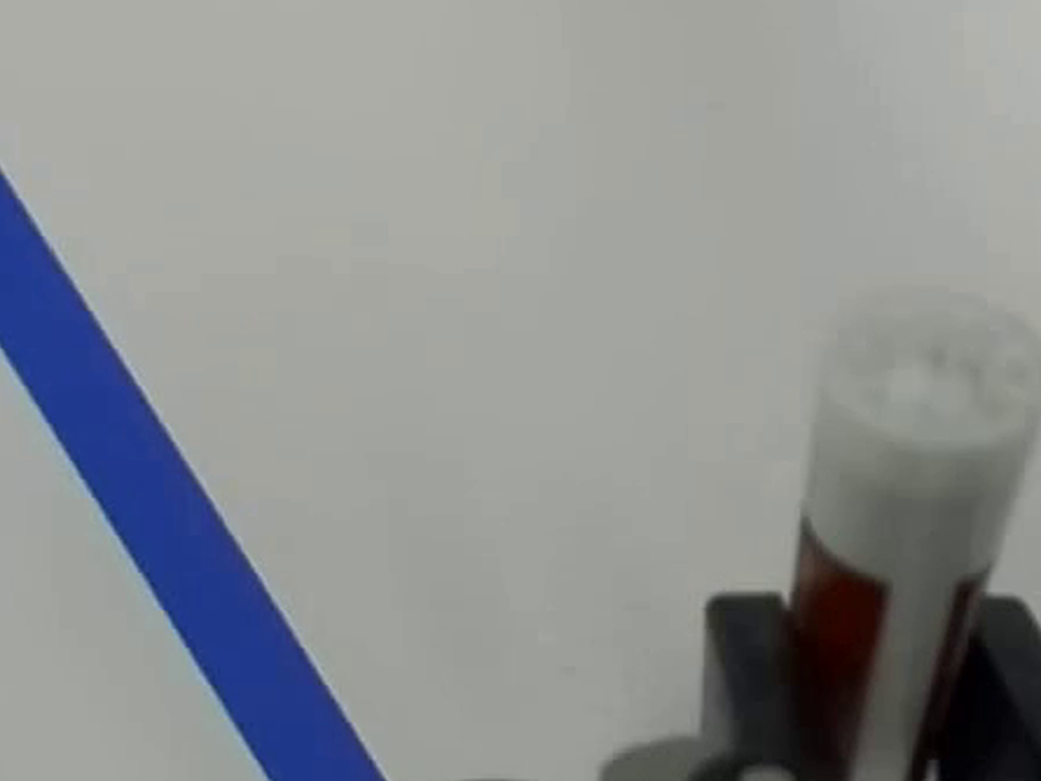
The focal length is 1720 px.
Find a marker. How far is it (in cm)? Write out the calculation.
Location: (932, 447)
Edges: (797, 531), (981, 592)
Size in the image = sqrt((981 - 797)^2 + (592 - 531)^2) = 194 px
Real size: about 1.6 cm
Depth = focal length * real size / size in the image = 1720 * 1.6 / 194 = 14.2 cm
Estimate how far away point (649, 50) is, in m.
0.37
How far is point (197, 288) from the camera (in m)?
0.39
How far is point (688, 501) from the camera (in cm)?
37.1
